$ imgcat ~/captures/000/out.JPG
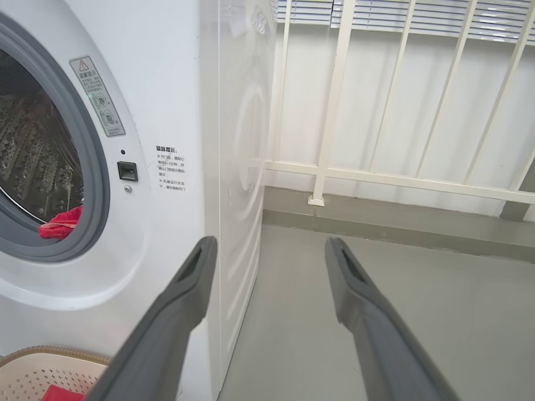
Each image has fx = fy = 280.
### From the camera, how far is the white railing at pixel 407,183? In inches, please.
42.9

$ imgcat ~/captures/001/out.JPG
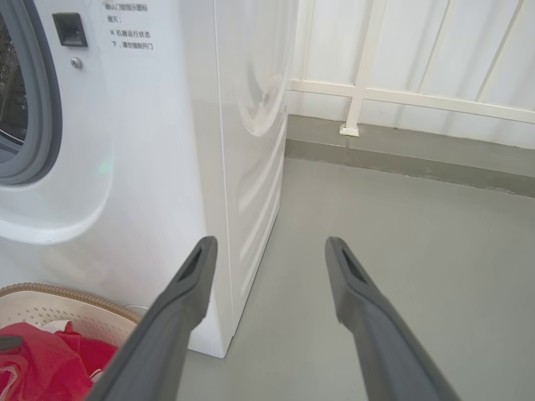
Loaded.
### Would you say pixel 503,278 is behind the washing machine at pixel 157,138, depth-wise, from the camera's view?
Yes

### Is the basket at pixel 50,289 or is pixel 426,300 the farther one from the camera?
pixel 426,300

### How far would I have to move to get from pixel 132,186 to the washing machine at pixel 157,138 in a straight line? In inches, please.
2.4

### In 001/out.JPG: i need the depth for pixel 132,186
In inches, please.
9.2

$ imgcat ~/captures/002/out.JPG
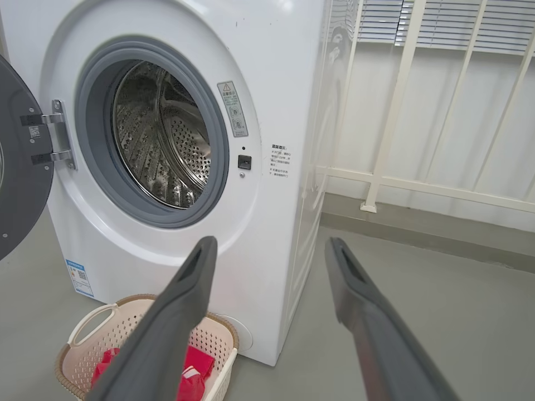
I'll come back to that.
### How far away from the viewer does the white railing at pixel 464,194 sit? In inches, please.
43.1

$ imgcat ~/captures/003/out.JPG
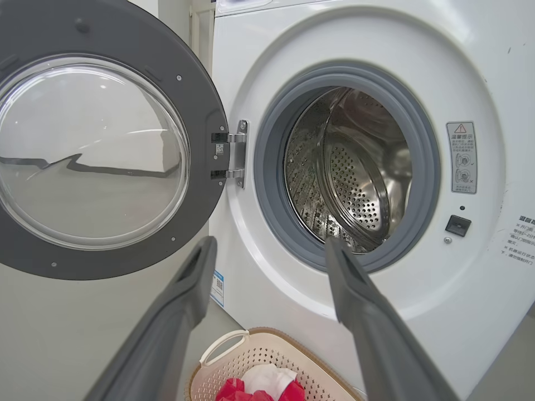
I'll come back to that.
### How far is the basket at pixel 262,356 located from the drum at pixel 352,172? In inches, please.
20.4

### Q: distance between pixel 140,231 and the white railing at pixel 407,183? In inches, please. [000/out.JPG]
40.8

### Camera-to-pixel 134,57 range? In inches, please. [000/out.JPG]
9.4

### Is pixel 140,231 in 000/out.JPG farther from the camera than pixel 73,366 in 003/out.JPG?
No

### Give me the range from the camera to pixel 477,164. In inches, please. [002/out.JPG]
44.0

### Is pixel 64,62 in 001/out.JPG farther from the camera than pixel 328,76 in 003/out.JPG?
No

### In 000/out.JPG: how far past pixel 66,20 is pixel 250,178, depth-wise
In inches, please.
10.5

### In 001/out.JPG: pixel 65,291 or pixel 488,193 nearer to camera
pixel 65,291

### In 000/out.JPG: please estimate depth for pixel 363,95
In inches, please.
41.6

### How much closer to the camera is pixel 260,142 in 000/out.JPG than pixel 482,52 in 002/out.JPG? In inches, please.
16.7

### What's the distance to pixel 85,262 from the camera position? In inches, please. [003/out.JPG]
18.4

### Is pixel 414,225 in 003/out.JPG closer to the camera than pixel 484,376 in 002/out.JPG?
Yes

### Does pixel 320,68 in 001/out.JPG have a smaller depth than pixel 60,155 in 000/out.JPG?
No

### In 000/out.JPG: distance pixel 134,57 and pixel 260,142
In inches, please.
13.3

